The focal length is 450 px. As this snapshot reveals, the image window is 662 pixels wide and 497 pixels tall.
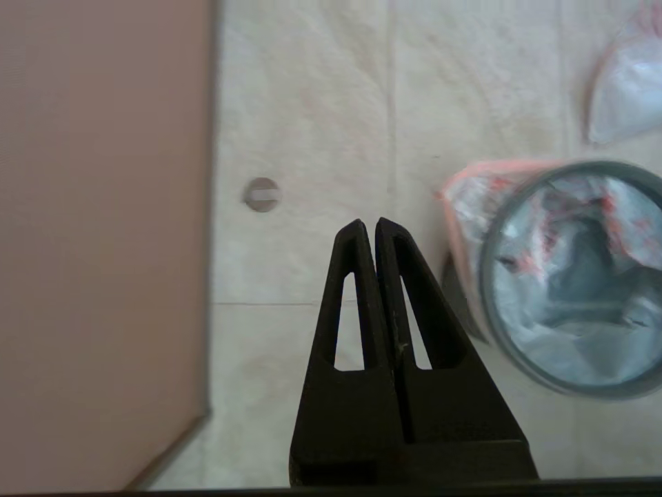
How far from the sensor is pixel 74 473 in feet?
1.129

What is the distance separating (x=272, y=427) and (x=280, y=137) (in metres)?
0.494

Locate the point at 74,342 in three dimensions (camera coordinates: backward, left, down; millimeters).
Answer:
(-347, 201, 74)

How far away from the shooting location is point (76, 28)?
361 millimetres

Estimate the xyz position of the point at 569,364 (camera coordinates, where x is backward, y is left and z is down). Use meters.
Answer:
(-0.486, -0.263, 0.128)

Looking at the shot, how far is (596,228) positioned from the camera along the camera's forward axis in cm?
54.1

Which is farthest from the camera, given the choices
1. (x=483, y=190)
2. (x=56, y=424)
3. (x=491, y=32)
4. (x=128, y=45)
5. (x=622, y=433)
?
(x=491, y=32)

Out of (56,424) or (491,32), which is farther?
(491,32)

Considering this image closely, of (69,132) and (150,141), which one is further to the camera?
(150,141)

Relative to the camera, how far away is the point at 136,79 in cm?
47.0

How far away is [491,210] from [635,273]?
0.200 m

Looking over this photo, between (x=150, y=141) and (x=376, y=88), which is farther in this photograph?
(x=376, y=88)

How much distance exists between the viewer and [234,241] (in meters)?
0.762

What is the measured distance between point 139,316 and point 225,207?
332mm

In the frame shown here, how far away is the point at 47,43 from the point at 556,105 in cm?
77.7

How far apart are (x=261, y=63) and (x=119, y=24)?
40.1 cm

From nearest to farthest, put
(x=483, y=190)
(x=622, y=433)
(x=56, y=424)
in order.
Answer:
(x=56, y=424) → (x=483, y=190) → (x=622, y=433)

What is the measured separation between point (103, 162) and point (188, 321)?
0.292 m

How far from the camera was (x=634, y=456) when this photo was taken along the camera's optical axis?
720 millimetres

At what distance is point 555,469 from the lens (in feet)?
2.356

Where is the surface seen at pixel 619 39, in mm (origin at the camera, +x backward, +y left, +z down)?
(-794, -518, -375)

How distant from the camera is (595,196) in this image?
49.7 cm

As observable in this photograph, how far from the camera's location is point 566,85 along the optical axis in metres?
0.804
